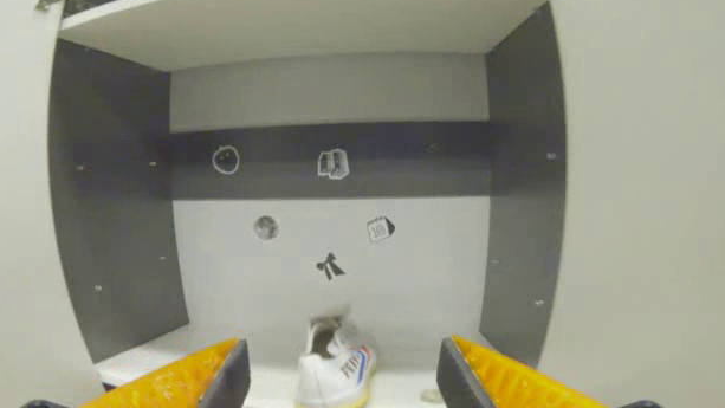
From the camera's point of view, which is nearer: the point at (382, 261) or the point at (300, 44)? point at (300, 44)
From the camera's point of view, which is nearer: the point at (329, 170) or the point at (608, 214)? point at (608, 214)
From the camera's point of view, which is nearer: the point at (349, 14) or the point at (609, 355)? point at (609, 355)
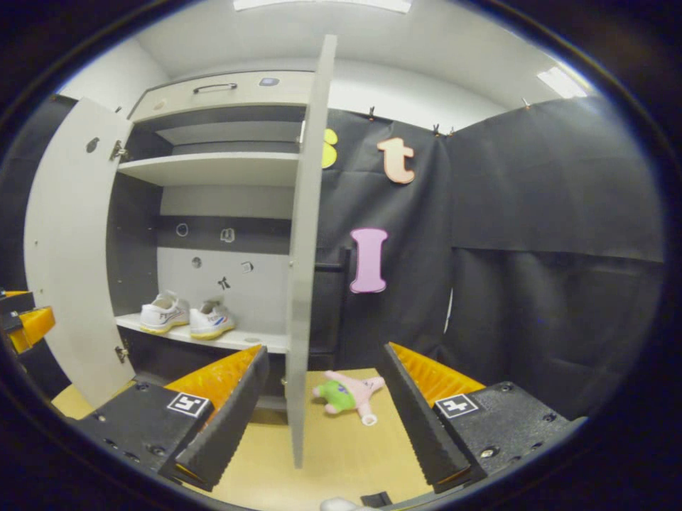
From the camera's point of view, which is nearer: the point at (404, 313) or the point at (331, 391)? point at (331, 391)
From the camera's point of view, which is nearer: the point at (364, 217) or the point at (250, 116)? point at (250, 116)
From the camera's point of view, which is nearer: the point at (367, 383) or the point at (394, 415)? point at (394, 415)
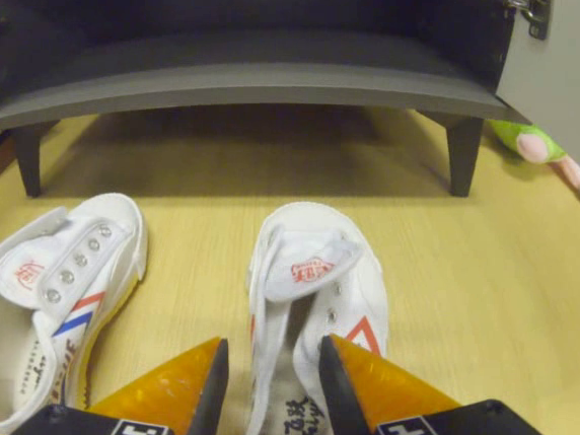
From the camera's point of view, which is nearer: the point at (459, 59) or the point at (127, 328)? point at (127, 328)
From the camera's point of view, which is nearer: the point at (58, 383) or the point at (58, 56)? point at (58, 383)
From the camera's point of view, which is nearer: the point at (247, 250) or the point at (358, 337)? point at (358, 337)
